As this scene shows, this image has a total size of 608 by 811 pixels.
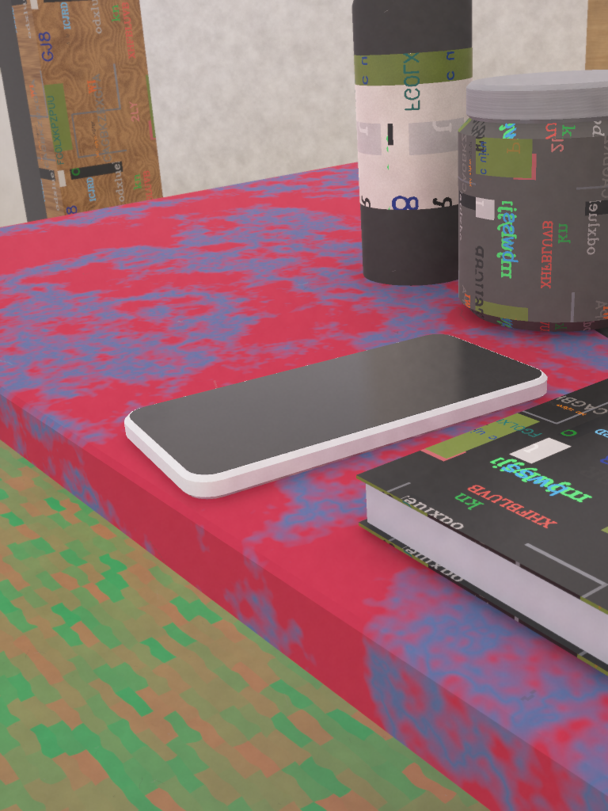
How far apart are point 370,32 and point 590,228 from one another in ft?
0.516

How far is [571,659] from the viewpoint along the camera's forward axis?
0.207 metres

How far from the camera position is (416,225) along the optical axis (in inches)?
19.14

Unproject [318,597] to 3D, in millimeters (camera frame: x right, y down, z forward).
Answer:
(4, 48, 237)

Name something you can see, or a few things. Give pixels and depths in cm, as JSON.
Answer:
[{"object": "phone", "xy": [326, 412], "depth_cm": 32.5}]

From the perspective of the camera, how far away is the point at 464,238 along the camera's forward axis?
423mm

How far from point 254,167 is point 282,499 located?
401.0 centimetres

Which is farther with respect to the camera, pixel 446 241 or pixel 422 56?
pixel 446 241

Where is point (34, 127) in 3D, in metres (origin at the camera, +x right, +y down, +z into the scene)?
(-0.478, -0.494, 1.678)

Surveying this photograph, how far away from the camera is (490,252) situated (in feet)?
1.334

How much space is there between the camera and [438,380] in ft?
1.133

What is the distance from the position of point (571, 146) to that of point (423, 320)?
0.345 feet

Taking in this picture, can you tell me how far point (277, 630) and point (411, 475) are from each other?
0.182 ft

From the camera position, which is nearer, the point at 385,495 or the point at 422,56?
the point at 385,495

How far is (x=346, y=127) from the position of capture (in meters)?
3.961

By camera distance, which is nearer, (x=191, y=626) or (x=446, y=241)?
(x=446, y=241)

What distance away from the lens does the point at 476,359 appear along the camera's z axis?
36.4cm

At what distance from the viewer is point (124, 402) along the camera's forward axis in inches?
14.49
